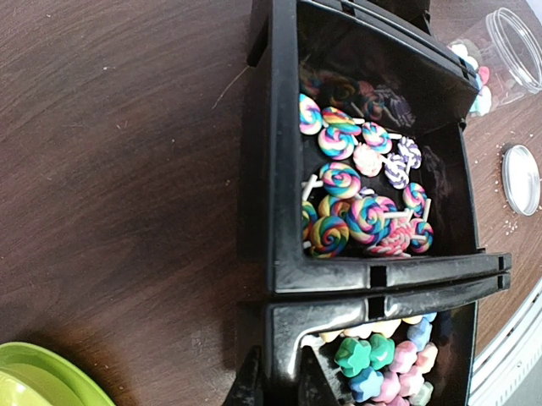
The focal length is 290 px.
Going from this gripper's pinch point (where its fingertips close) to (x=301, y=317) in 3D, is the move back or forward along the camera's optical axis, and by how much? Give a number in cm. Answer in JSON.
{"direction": "back", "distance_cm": 2.2}

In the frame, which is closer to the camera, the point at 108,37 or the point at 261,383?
the point at 261,383

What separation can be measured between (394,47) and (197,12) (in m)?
0.17

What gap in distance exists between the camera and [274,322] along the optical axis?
0.224 ft

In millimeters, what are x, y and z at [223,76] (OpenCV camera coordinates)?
(-41, -103, 199)

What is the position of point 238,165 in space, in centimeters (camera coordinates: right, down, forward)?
(-2.8, -3.2, 19.7)

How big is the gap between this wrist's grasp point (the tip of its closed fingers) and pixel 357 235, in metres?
0.09

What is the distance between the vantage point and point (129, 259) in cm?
17.7

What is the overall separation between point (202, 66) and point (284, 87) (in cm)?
15.0

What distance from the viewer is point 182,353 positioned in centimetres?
17.9

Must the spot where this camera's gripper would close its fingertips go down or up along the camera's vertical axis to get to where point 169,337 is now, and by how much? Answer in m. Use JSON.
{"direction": "down", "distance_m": 0.036}

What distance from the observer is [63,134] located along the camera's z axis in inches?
6.67

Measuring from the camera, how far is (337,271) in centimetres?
7.5

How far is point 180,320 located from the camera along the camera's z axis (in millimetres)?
181

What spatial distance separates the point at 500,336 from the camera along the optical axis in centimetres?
24.9

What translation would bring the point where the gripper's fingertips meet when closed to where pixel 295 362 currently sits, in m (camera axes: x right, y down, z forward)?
(0.004, -0.012, -0.024)

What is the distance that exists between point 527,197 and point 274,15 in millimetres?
372

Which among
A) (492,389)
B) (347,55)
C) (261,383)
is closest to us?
(261,383)

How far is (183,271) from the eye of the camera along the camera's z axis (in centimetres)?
18.4

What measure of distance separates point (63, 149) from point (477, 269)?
267mm

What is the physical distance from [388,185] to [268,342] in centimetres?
15.5

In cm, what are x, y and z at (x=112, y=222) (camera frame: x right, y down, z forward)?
(-11.5, 0.7, 17.5)

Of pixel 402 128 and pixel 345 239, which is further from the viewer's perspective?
pixel 402 128

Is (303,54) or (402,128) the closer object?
(303,54)

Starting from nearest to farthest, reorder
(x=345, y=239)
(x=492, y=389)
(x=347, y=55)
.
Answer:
1. (x=347, y=55)
2. (x=345, y=239)
3. (x=492, y=389)

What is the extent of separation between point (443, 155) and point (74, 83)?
29.3 cm

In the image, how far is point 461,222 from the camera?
171 mm
